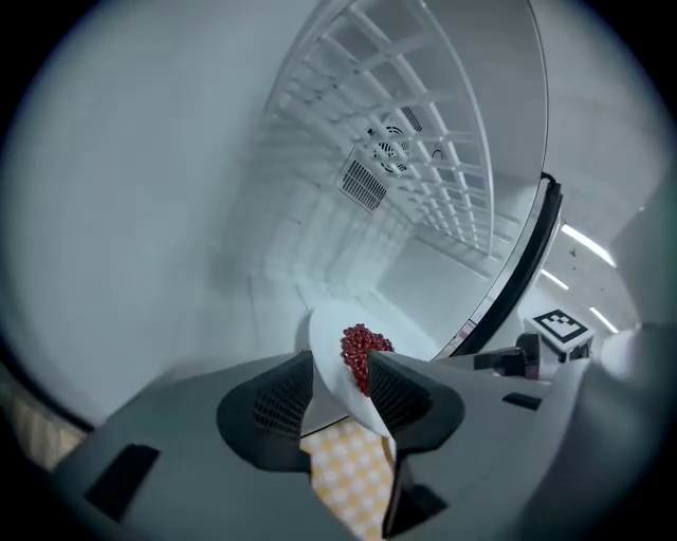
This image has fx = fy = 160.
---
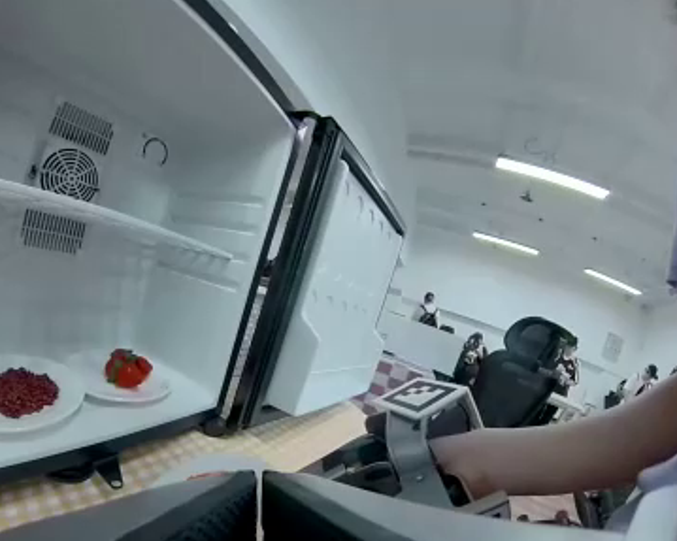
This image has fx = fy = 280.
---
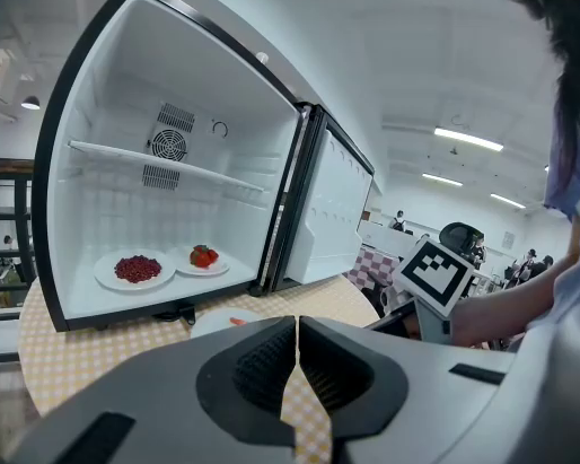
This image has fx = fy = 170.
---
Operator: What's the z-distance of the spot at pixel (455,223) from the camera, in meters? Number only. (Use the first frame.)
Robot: 0.221
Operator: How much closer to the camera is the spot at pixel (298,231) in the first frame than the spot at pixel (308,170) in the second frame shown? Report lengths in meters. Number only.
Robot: 0.165
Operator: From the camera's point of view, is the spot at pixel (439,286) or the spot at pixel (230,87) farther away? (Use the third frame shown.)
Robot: spot at pixel (230,87)
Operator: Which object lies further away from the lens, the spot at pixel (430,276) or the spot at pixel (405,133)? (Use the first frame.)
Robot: spot at pixel (430,276)
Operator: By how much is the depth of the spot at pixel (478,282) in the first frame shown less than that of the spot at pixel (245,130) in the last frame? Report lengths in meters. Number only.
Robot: 0.200
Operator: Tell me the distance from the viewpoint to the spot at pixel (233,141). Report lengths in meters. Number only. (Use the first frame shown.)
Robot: 0.124
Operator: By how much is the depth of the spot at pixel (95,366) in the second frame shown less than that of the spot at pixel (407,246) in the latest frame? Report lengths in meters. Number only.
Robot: 1.197
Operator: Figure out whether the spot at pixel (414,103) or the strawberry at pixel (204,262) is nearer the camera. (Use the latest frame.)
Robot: strawberry at pixel (204,262)
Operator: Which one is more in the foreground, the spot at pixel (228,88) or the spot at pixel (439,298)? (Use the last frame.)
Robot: spot at pixel (439,298)
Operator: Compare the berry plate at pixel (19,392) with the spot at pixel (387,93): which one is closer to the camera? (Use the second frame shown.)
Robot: berry plate at pixel (19,392)
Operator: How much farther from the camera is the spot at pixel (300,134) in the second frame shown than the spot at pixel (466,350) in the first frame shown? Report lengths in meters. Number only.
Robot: 0.162
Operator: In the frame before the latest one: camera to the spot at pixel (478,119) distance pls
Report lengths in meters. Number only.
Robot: 3.219
